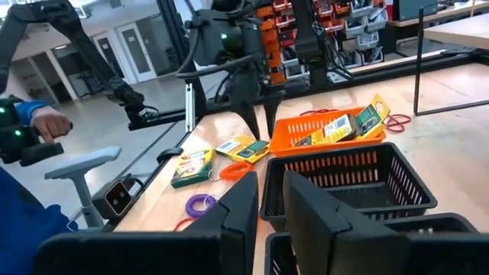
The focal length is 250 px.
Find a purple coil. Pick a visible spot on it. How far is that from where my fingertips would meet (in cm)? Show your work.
Where the fingertips would meet: pixel (268, 182), depth ≈ 10.9 cm
Purple coil: pixel (199, 198), depth ≈ 38.6 cm
Forward = object depth - fingertip depth = 38.6 - 10.9 = 27.7 cm
Right of the fingertips ≈ -8.0 cm
Down from the fingertips ≈ 7.1 cm
Total distance = sqrt(forward^2 + right^2 + down^2) = sqrt(27.7^2 + (-8.0)^2 + 7.1^2) = 29.7 cm
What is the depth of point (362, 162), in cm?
31.5
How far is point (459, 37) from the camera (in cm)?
30.7
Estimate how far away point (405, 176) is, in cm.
26.2
